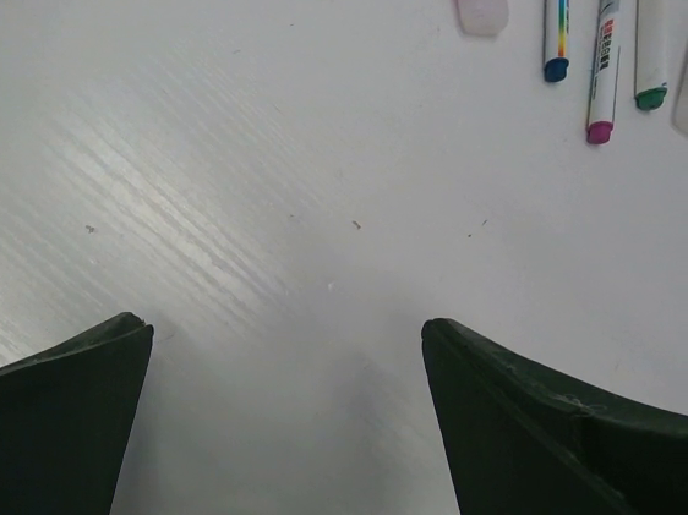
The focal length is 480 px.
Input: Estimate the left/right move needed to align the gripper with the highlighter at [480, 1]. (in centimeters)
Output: 9.5 cm right
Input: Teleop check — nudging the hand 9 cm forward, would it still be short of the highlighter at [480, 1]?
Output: yes
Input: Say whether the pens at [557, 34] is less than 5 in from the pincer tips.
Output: no
